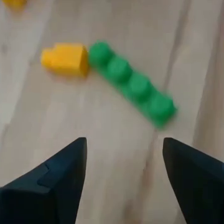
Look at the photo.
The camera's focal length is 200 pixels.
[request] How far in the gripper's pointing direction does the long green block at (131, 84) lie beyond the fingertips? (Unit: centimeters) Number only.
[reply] 13
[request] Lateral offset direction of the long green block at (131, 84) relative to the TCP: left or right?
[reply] right
